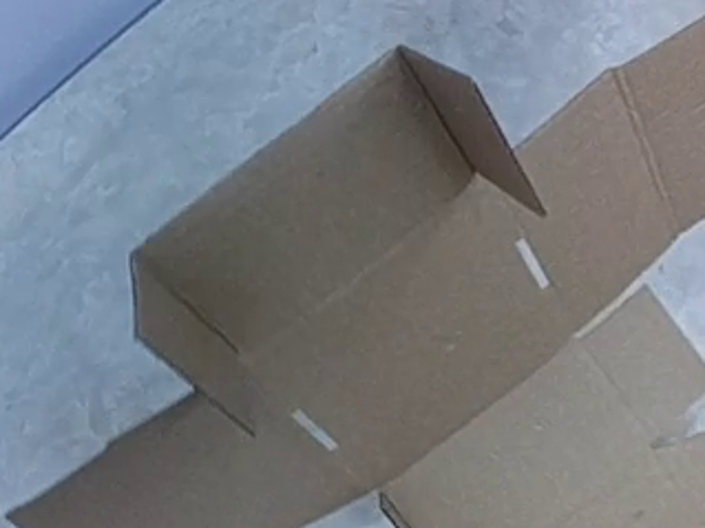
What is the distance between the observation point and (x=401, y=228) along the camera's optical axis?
25.8cm

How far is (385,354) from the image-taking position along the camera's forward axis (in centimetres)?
28.7

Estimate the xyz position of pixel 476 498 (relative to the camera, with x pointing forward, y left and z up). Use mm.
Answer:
(320, -53, -100)

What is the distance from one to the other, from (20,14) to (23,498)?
0.331m

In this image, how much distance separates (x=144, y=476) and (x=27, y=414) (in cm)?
19.0

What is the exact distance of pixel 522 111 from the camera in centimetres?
50.7

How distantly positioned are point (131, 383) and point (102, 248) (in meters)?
0.095

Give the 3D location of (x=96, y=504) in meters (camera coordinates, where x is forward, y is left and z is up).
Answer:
(0.273, 0.095, -0.091)

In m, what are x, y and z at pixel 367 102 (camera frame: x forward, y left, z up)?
(0.229, -0.005, 0.048)

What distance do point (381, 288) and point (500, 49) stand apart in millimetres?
324

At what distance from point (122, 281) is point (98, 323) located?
30 millimetres

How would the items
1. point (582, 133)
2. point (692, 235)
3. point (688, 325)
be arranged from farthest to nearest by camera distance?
1. point (692, 235)
2. point (688, 325)
3. point (582, 133)

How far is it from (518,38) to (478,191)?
0.319 m

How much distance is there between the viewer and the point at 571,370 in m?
0.324

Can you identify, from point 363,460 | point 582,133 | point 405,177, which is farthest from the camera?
point 363,460

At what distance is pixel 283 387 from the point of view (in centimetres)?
27.8

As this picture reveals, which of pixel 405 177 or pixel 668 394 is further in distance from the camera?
pixel 668 394

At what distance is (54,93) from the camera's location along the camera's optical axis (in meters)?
0.545

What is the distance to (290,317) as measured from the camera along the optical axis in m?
0.262

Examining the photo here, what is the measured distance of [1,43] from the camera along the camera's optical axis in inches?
19.74

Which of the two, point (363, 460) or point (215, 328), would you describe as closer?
point (215, 328)

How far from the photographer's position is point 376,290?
0.883 feet

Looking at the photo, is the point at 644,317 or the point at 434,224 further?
the point at 644,317
